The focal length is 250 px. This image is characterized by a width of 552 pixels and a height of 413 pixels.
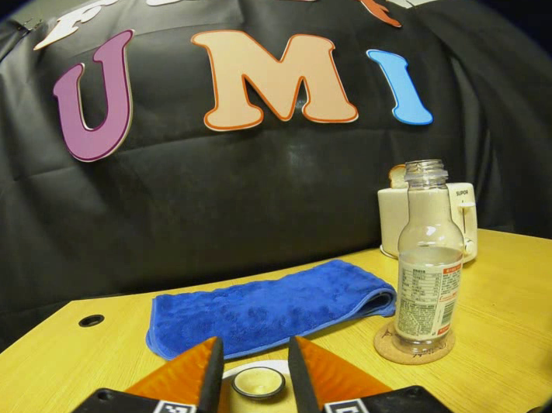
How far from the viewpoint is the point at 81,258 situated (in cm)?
41.2

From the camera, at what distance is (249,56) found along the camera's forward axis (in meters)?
0.448

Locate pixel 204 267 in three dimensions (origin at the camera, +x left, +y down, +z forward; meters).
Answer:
(0.149, 0.144, 0.487)

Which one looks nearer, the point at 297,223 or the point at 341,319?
the point at 341,319

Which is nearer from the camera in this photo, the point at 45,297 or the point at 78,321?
the point at 78,321

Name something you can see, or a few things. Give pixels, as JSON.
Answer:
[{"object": "table", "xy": [519, 325]}]

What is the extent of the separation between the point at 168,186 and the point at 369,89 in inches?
20.92

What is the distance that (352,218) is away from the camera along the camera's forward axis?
0.534 meters

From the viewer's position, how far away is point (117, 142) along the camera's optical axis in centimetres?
38.3

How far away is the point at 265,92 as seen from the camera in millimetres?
459

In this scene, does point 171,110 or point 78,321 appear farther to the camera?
point 171,110

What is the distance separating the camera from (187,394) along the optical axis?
66mm

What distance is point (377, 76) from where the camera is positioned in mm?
530

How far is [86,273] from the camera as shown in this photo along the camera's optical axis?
417 millimetres

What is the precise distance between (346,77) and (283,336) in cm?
61.1

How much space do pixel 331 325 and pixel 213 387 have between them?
217 millimetres

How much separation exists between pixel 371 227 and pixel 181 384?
1.784 ft

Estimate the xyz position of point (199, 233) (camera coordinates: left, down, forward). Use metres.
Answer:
(0.152, 0.060, 0.473)
